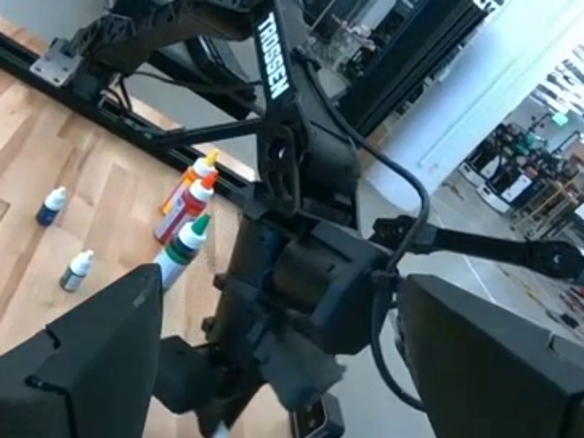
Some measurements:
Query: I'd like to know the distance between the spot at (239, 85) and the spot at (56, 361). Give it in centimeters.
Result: ~109.1 cm
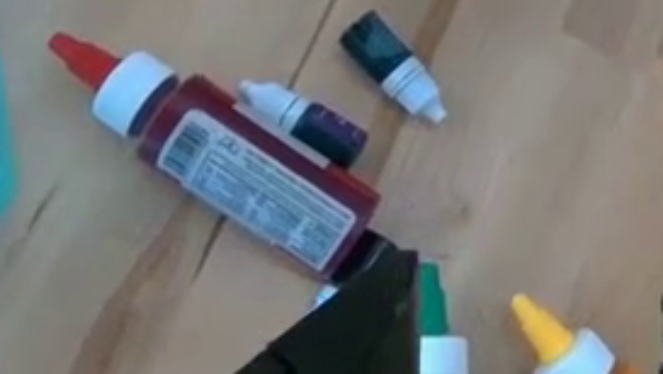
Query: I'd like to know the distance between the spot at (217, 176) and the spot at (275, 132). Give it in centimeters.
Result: ~2.4 cm
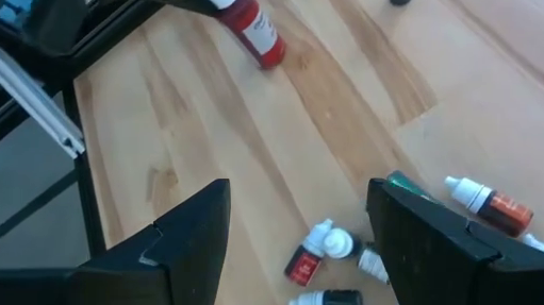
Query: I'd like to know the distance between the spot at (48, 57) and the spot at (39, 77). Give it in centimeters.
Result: ~2.7 cm
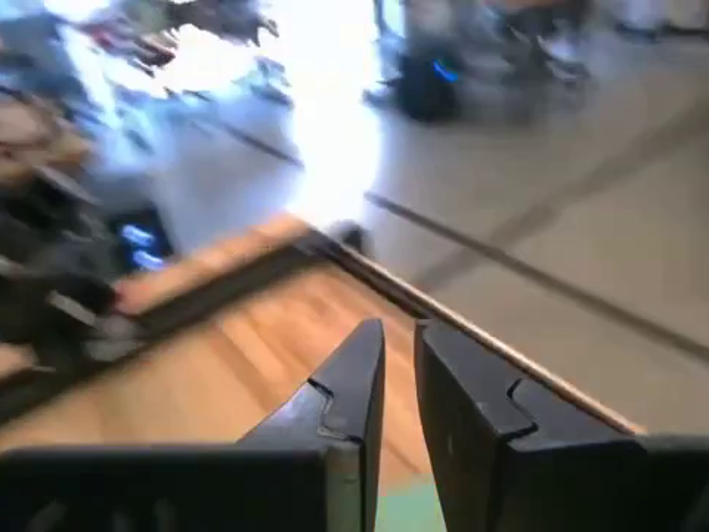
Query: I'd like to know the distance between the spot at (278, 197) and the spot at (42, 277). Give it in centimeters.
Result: ~244.6 cm
